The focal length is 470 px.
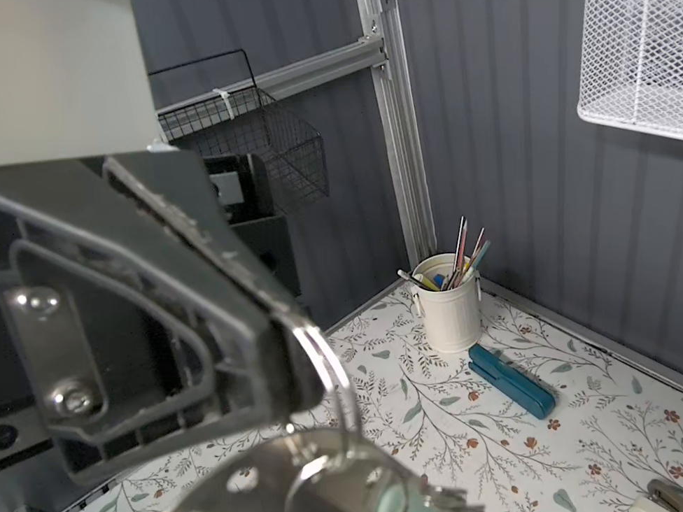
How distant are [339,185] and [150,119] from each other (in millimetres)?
698

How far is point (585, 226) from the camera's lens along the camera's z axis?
24.42 inches

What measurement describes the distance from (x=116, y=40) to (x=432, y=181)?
78.8 cm

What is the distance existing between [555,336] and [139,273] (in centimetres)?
69.9

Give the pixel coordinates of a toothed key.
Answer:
[462, 511]

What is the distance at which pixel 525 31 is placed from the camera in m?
0.581

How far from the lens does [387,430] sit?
0.632 m

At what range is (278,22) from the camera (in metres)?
0.712

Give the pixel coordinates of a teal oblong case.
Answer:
(511, 382)

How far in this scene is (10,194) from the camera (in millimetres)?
105

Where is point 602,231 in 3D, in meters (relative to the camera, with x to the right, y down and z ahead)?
(0.360, -0.034, 0.599)

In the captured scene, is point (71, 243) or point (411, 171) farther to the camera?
point (411, 171)

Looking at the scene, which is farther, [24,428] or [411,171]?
[411,171]

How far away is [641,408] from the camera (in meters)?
0.530

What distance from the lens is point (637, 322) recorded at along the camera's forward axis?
0.607 metres

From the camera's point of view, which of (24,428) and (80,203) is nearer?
(80,203)

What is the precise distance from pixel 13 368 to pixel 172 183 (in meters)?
0.055

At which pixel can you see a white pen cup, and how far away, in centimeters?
(448,319), 68.1 centimeters

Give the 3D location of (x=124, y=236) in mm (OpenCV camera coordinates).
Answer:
(-36, -3, 91)

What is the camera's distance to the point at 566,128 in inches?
22.95
